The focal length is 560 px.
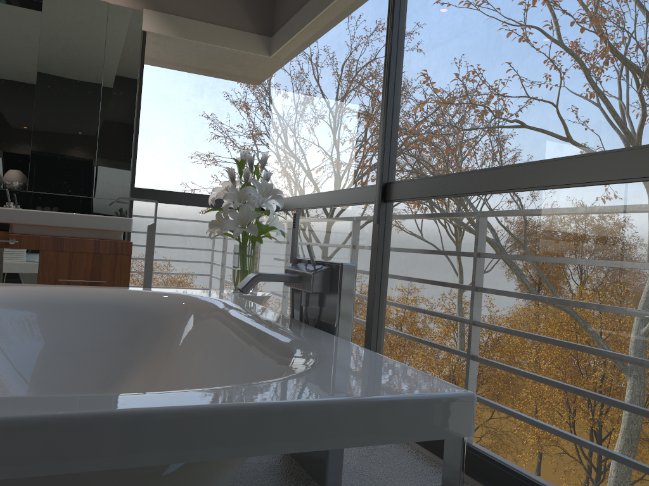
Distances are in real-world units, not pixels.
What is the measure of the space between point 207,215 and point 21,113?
2.92 m

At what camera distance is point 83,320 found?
2402 mm

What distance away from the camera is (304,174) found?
5544mm

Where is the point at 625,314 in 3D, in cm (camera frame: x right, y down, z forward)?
(210, 54, 393)

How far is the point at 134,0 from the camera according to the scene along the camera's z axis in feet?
12.8

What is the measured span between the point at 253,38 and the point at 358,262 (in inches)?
74.1

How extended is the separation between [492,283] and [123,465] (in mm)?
2619

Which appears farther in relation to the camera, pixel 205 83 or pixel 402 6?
pixel 205 83

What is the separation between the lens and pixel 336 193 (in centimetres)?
312

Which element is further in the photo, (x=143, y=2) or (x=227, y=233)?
(x=143, y=2)

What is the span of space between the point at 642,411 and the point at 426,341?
1685 millimetres

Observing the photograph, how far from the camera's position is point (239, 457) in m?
0.88

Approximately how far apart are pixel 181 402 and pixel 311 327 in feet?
3.02

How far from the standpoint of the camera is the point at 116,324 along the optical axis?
244 cm

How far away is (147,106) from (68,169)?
287 cm

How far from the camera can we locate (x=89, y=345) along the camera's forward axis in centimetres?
239

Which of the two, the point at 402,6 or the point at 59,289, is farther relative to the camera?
the point at 402,6

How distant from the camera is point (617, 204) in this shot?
8.82 feet

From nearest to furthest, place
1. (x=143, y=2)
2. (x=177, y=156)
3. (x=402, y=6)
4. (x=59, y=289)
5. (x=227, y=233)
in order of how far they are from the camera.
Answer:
(x=59, y=289), (x=227, y=233), (x=143, y=2), (x=402, y=6), (x=177, y=156)

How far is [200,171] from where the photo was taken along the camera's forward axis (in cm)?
662

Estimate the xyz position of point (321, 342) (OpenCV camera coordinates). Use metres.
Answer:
(-0.01, 0.28, 1.52)

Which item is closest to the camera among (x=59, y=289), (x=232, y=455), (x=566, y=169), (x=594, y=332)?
(x=232, y=455)

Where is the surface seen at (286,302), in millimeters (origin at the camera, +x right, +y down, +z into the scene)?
(-509, 875, 7581)
